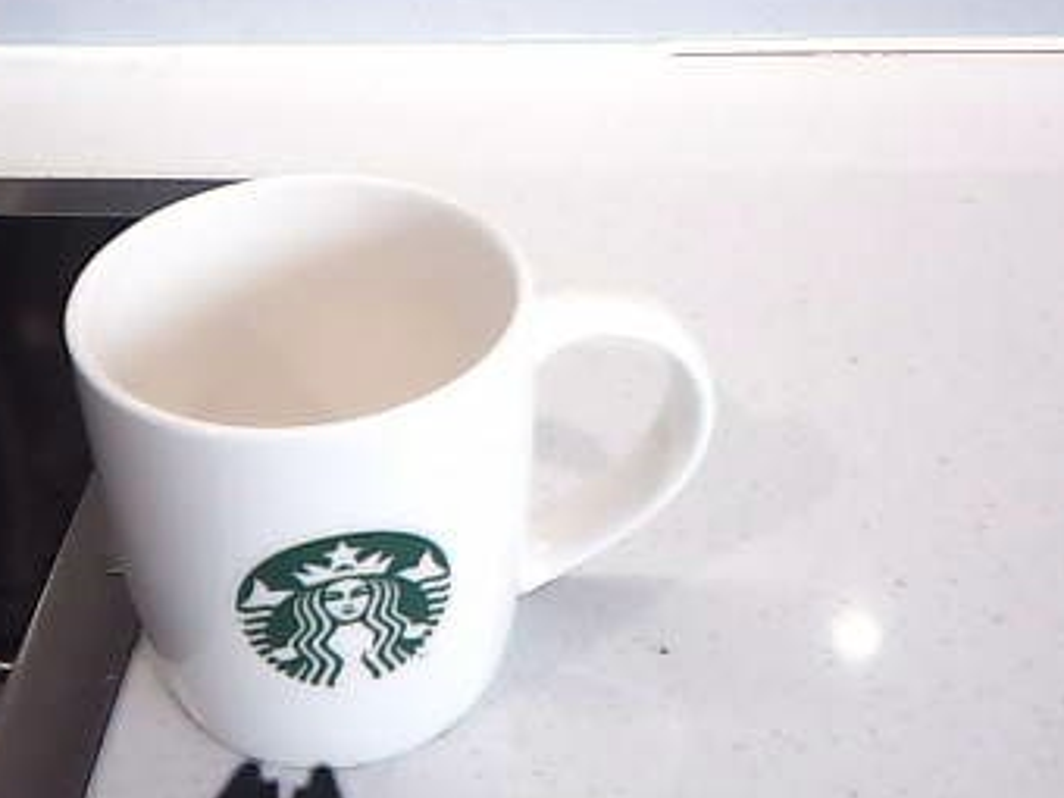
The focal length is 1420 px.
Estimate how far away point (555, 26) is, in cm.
54.1
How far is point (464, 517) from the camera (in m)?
0.252
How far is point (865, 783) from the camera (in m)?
0.274
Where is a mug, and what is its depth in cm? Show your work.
Position in the image: (305, 348)
Edges: (131, 229), (515, 596)
Apparent size = √((515 - 131)² + (596 - 229)²) = 531 px
Physical size ≈ 10.4 cm
Depth = focal length × physical size / apparent size = 1420 × 10.4 / 531 = 27.8 cm
